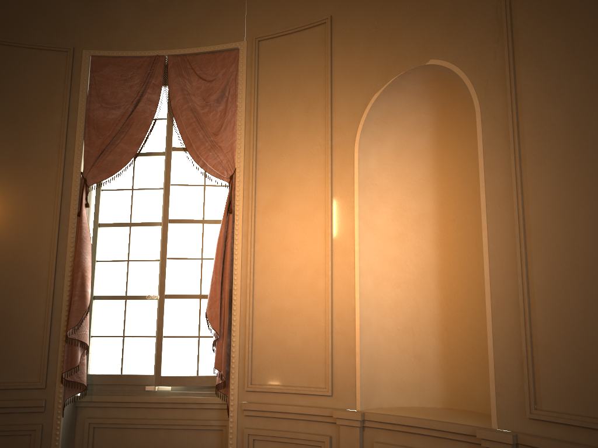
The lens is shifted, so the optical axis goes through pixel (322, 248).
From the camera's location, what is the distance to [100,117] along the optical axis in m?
4.32

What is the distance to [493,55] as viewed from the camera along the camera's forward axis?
119 inches

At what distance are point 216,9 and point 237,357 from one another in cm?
291

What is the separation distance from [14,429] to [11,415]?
0.36 ft

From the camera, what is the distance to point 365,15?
3784mm

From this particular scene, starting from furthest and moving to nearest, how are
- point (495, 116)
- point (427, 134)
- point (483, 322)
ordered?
1. point (427, 134)
2. point (483, 322)
3. point (495, 116)

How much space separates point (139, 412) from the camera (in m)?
4.16

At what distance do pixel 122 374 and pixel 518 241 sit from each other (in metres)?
3.23

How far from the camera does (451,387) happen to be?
349 cm

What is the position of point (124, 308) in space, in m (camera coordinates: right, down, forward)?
(-1.65, 0.50, 4.31)

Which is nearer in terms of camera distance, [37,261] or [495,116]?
[495,116]

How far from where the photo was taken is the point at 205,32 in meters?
4.39

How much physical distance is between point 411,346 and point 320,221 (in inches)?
43.0

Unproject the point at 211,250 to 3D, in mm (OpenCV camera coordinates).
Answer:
(-915, 22, 4262)

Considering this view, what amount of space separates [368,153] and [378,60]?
2.13ft

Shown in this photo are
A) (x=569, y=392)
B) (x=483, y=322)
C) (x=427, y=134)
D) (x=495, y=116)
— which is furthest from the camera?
(x=427, y=134)

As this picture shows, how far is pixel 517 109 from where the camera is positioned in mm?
2850

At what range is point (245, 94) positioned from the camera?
4196mm

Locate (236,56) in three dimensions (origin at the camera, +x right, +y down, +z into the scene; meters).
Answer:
(-0.72, -1.60, 4.31)

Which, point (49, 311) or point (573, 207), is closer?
point (573, 207)

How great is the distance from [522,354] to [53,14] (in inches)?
179

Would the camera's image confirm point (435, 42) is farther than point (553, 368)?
Yes

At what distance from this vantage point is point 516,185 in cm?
279
